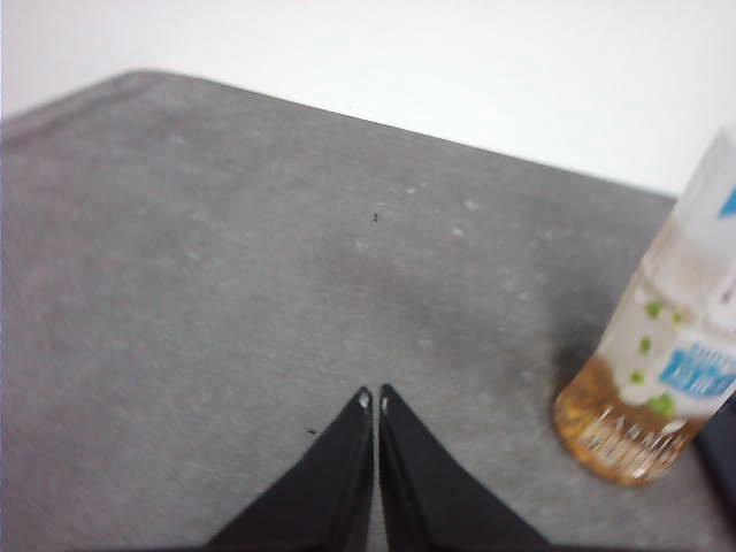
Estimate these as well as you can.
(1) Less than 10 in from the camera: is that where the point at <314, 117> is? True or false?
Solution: False.
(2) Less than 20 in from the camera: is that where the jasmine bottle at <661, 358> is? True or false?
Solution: True.
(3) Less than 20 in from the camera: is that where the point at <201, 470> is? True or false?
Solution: True.
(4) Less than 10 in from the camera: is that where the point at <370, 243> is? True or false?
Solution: False.
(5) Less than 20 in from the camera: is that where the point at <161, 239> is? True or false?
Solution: True.
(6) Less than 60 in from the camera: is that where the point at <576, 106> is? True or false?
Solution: True.
